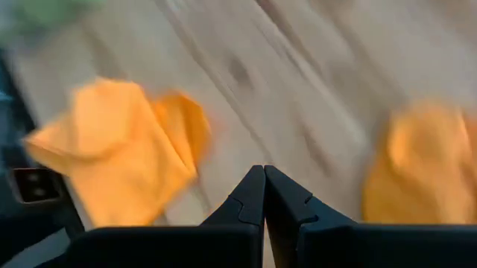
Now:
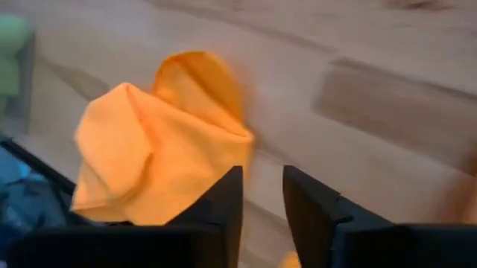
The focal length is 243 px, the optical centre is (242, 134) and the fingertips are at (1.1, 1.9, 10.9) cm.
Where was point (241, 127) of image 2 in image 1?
[192, 166]
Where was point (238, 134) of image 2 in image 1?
[188, 168]
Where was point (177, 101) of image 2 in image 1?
[165, 123]
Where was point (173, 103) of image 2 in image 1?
[161, 122]
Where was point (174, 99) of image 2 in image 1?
[164, 120]
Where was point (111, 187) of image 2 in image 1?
[78, 146]
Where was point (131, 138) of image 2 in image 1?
[117, 124]
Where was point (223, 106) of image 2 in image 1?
[191, 146]
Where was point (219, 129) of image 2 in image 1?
[178, 158]
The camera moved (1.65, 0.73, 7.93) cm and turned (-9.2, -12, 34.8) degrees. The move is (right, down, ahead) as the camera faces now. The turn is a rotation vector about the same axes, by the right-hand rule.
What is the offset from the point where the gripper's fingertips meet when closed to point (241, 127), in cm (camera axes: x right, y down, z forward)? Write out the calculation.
Match in image 1: (192, 166)
Lens distortion: small
Without the rotation = (192, 166) rotated by (9.2, 12, -34.8) degrees = (256, 136)
Parallax in x = 256 - 241 = 15 px
Pixels from centre = 256 - 242 = 14 px
Depth = (focal length * move right - pixels from centre * move ahead) / parallax = (243 * 1.65 - 14 * 7.93) / 15 = (400.95 - 111.02) / 15 = 289.93 / 15 = 19.3 cm
Right of the camera = (x - centre x) * depth / focal length = (241 - 242) * 19.3 / 243 = -0.1 cm
Down from the camera = (y - centre y) * depth / focal length = (127 - 134) * 19.3 / 243 = -0.6 cm
From the fingertips = (right, down, depth) - fingertips = (-0.1, -0.6, 19.3) - (1.1, 1.9, 10.9) = (-1.2, -2.5, 8.4) cm
Between the fingers? no
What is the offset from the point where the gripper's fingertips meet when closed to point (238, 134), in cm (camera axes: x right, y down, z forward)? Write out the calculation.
Match in image 1: (188, 168)
Lens distortion: small
Without the rotation = (188, 168) rotated by (9.2, 12, -34.8) degrees = (254, 140)
Parallax in x = 254 - 238 = 16 px
Pixels from centre = 254 - 242 = 12 px
Depth = (focal length * move right - pixels from centre * move ahead) / parallax = (243 * 1.65 - 12 * 7.93) / 16 = (400.95 - 95.16) / 16 = 305.79 / 16 = 19.1 cm
Right of the camera = (x - centre x) * depth / focal length = (238 - 242) * 19.1 / 243 = -0.3 cm
Down from the camera = (y - centre y) * depth / focal length = (134 - 134) * 19.1 / 243 = 0.0 cm
From the fingertips = (right, down, depth) - fingertips = (-0.3, 0.0, 19.1) - (1.1, 1.9, 10.9) = (-1.4, -1.9, 8.2) cm
Between the fingers? no
